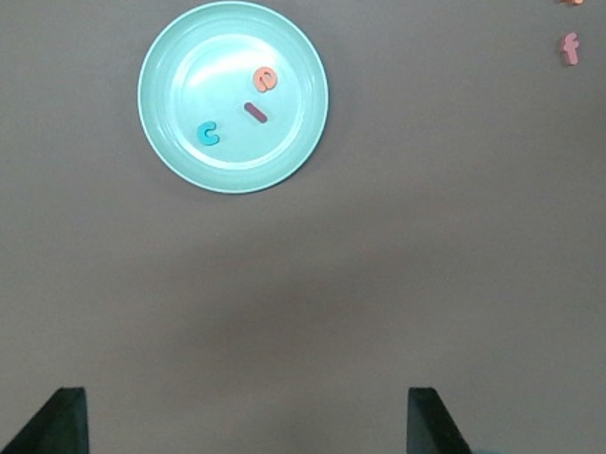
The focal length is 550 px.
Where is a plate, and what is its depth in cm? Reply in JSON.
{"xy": [233, 88], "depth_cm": 58.3}
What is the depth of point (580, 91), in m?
0.597
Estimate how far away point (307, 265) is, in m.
0.620
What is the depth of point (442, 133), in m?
0.600
